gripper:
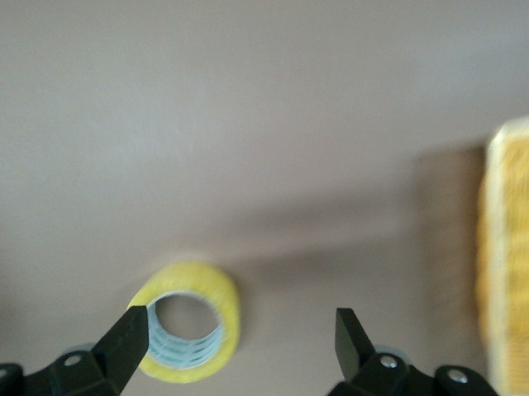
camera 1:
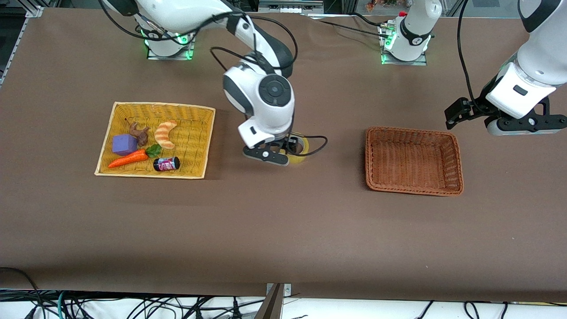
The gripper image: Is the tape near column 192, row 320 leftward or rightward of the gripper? Left, no doubt.
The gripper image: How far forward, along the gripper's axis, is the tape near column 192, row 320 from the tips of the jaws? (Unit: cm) 18.1 cm in the pointing direction.
